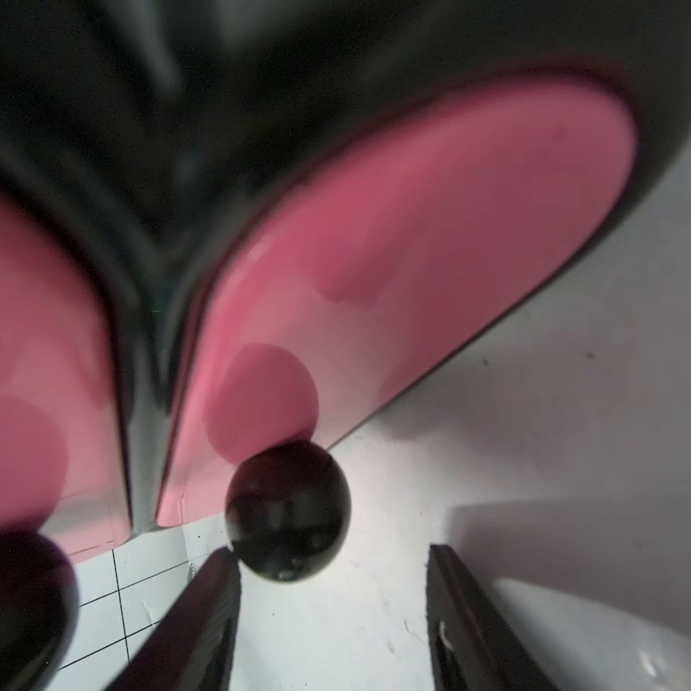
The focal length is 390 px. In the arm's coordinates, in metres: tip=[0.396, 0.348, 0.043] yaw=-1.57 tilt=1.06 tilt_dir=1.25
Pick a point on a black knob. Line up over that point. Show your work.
Black knob: at (287, 509)
Going straight down, the gripper lands at: (410, 535)
Offset right in the image: about 0.000 m
Offset up in the image: about 0.019 m
Image right, in the arm's axes = (cos(yaw), sin(yaw)) = (cos(-1.57), sin(-1.57)) = (0.001, -1.000)
Image up, in the arm's axes = (-sin(yaw), cos(yaw)) = (1.000, 0.001)
Move = offset right * image right + offset up * image up = 0.000 * (0.001, -1.000) + 0.019 * (1.000, 0.001) = (0.019, 0.000) m
New position = tip + move = (0.396, 0.348) + (0.019, 0.000) = (0.415, 0.348) m
Length of the move = sqrt(0.019^2 + 0.000^2) = 0.019 m
Already lined up (within 0.02 m)? 0.019 < 0.02, so yes
